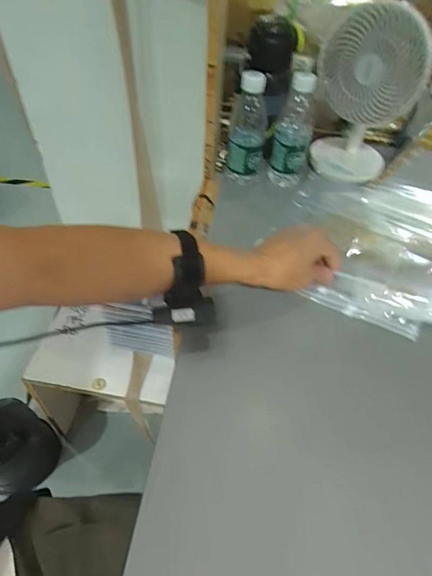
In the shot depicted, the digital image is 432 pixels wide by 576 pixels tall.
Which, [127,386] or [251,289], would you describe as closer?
[251,289]

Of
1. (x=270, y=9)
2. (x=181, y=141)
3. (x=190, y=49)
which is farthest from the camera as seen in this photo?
(x=181, y=141)

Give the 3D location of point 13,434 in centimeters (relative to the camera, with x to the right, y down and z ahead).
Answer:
(-48.4, 35.1, 90.7)

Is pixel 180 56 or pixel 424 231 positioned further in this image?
pixel 424 231

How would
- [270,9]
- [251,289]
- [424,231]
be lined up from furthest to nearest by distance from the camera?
[270,9]
[424,231]
[251,289]

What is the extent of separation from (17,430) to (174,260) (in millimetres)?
768

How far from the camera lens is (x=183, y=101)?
658 millimetres

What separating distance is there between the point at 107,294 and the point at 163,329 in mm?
419

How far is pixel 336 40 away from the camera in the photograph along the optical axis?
55.3 centimetres

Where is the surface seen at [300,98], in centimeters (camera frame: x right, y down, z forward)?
(13.3, -29.8, 58.9)

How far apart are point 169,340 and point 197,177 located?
1.497 feet

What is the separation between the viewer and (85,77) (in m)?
0.609

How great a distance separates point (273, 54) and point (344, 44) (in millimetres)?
115

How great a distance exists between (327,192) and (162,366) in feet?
1.672

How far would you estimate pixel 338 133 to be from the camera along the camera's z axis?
74.9 centimetres

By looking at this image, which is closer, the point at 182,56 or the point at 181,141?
the point at 182,56

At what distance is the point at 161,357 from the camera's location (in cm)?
85.4

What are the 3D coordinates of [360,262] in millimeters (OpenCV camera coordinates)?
(200, -36, 515)

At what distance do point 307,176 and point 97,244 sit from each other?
0.427 meters

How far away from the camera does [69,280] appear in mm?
348

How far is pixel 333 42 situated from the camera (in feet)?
1.857

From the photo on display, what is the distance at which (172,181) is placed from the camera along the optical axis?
1024mm

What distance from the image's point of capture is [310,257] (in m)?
0.479
